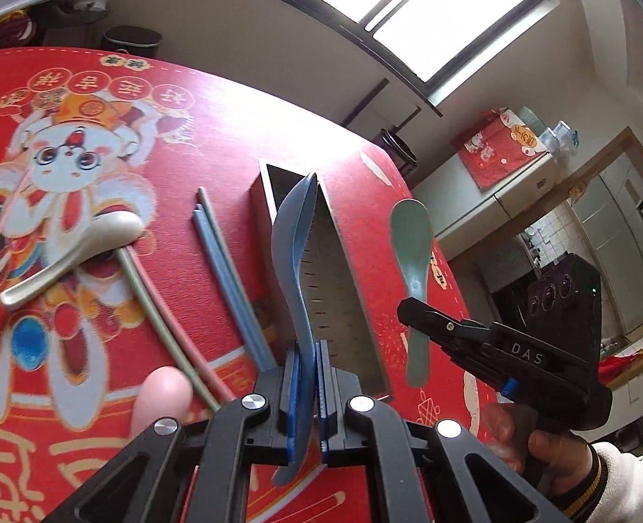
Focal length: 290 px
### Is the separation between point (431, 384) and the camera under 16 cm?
no

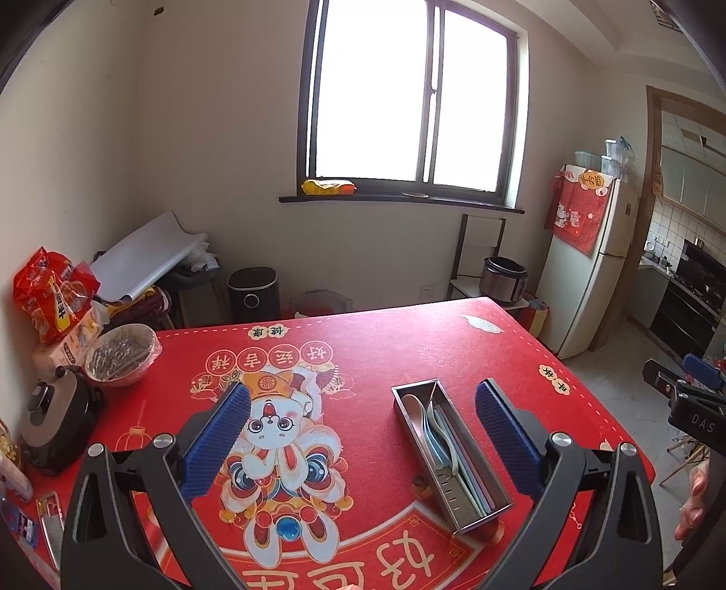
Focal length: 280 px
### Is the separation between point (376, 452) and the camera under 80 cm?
yes

